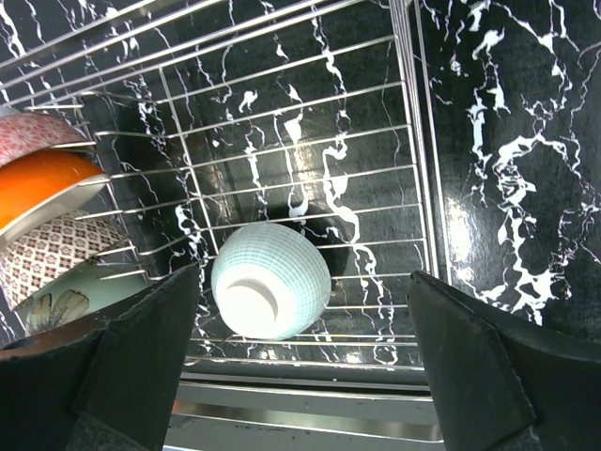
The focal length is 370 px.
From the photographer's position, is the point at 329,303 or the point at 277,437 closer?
the point at 329,303

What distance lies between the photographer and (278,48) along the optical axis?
29.7cm

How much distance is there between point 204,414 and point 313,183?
37.0cm

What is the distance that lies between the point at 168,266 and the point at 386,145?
0.279 meters

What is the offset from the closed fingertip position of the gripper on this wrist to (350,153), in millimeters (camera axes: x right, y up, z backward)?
(41, 83, -160)

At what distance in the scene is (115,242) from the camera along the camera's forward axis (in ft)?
1.084

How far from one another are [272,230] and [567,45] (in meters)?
0.245

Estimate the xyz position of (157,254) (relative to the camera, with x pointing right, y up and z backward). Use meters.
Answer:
(-0.169, -0.028, -0.423)

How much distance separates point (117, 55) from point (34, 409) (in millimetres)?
370

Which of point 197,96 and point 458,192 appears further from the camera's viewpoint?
point 197,96

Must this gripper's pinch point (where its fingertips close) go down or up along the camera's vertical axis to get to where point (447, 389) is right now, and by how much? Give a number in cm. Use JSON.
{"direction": "down", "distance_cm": 2.8}

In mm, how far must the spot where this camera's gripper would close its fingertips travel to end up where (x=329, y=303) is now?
231

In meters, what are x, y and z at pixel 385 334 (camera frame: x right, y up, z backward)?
(0.080, -0.103, -0.363)

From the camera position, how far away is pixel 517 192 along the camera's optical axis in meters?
0.279

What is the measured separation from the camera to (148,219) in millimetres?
407

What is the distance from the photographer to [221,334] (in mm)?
437

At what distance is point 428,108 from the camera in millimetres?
278

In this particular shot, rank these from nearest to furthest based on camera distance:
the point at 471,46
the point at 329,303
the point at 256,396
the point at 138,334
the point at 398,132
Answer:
the point at 138,334, the point at 471,46, the point at 398,132, the point at 329,303, the point at 256,396

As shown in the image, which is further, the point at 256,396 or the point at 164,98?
the point at 256,396

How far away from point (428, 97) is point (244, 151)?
6.48 inches

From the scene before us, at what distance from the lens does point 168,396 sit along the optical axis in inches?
4.65

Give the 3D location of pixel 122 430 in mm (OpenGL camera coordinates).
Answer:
(-44, -49, -89)

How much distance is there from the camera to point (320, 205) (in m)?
0.336

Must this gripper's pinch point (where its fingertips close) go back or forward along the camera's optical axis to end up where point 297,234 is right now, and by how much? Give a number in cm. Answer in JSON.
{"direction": "forward", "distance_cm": 16.9}

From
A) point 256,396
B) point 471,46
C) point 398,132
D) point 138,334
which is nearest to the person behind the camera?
point 138,334

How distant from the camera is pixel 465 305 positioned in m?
0.102

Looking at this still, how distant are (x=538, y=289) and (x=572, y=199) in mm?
79
